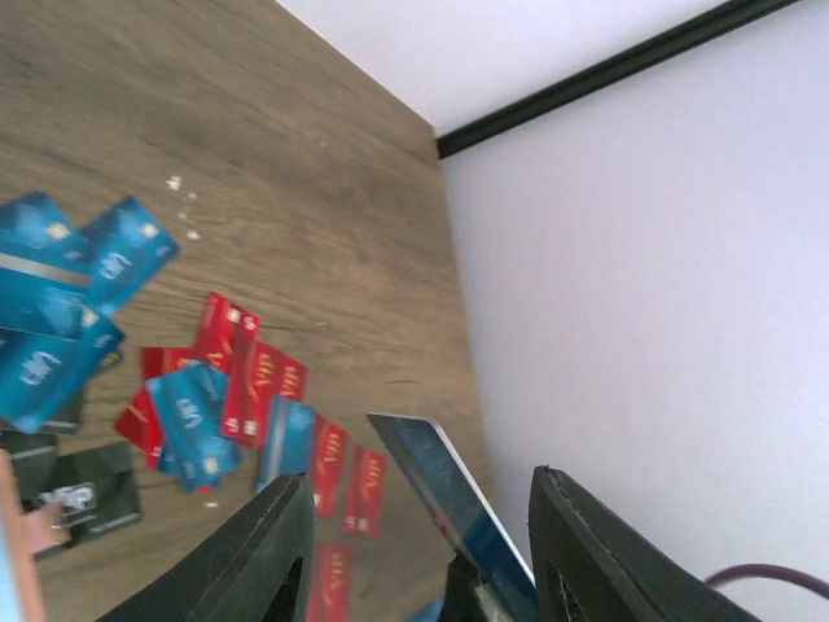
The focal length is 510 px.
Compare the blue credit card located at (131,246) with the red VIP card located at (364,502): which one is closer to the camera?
the blue credit card
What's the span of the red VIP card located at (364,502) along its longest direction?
about 3.3 inches
